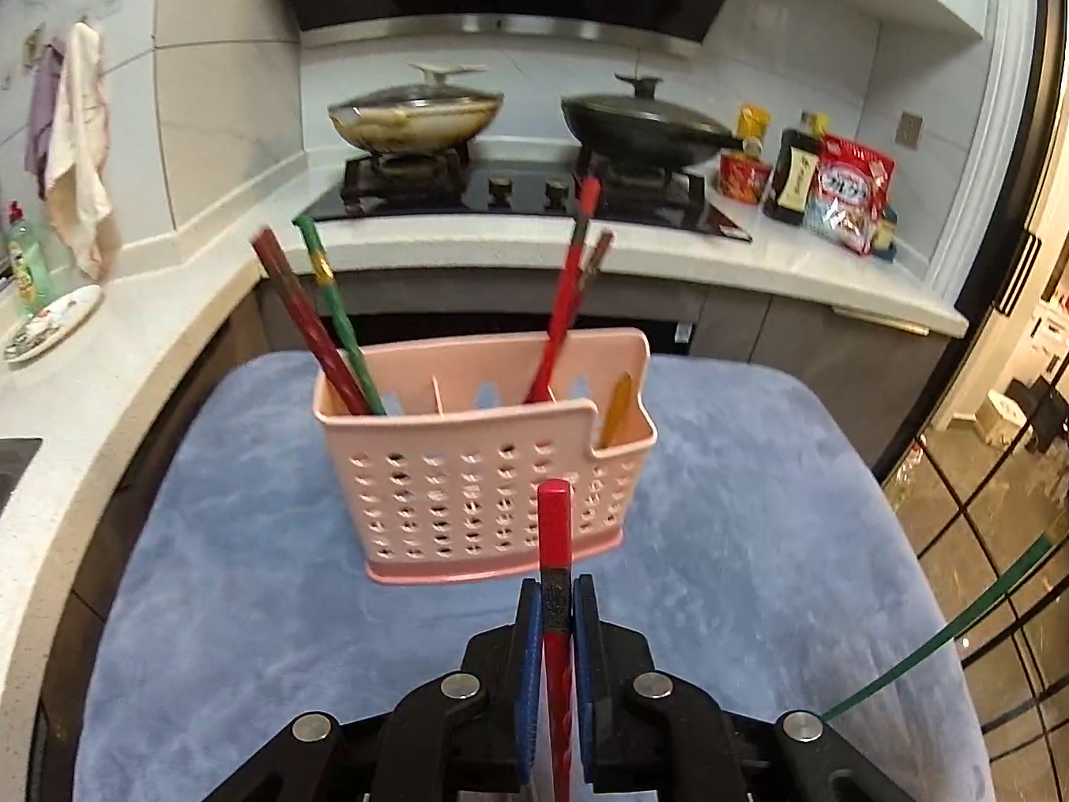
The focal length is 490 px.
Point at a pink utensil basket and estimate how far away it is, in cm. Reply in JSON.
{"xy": [438, 481], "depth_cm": 24.5}
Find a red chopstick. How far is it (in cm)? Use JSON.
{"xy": [267, 246], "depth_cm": 18.3}
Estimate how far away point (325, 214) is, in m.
0.629
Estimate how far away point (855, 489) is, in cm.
42.1
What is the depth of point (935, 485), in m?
1.456
